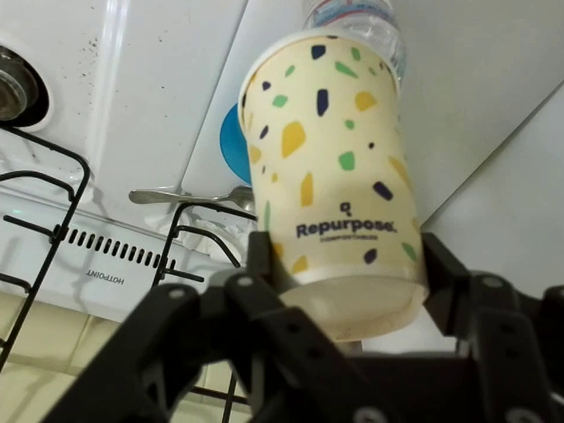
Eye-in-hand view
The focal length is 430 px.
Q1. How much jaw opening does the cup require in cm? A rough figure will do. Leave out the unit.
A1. 6

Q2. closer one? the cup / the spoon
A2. cup

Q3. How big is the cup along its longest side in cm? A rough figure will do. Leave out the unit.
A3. 13

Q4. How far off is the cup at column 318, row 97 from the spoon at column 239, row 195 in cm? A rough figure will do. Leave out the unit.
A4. 36

